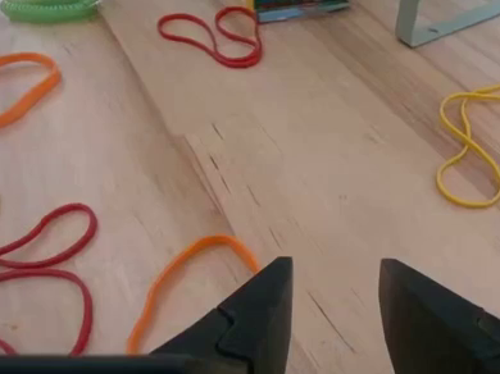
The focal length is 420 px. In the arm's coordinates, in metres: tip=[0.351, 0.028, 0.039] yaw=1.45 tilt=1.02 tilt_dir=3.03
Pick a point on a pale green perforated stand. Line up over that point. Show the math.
Pale green perforated stand: at (414, 35)
Going straight down, the gripper lands at: (335, 345)
Error right in the image ≈ 0.062 m
Error up in the image ≈ 0.207 m
Image right, in the arm's axes = (cos(yaw), sin(yaw)) = (cos(1.45), sin(1.45)) = (0.121, 0.993)
Image up, in the arm's axes = (-sin(yaw), cos(yaw)) = (-0.993, 0.121)
Move = error right · image right + error up · image up = 0.062 · (0.121, 0.993) + 0.207 · (-0.993, 0.121) = (-0.198, 0.087) m
Goal = tip + move = (0.351, 0.028) + (-0.198, 0.087) = (0.153, 0.115) m
Distance to move = √((-0.198)² + 0.087²) = 0.216 m
Lined up before moving (within 0.02 m)? 0.216 ≥ 0.02, so no
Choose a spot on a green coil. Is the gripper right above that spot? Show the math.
Green coil: at (49, 5)
Going straight down, the gripper lands at: (335, 345)
Error right in the image ≈ -0.195 m
Error up in the image ≈ 0.239 m
Image right, in the arm's axes = (cos(yaw), sin(yaw)) = (cos(1.45), sin(1.45)) = (0.121, 0.993)
Image up, in the arm's axes = (-sin(yaw), cos(yaw)) = (-0.993, 0.121)
Move = error right · image right + error up · image up = -0.195 · (0.121, 0.993) + 0.239 · (-0.993, 0.121) = (-0.261, -0.165) m
Goal = tip + move = (0.351, 0.028) + (-0.261, -0.165) = (0.090, -0.137) m
Distance to move = √((-0.261)² + (-0.165)²) = 0.309 m
Lined up (within 0.02 m)? 0.309 ≥ 0.02, so no
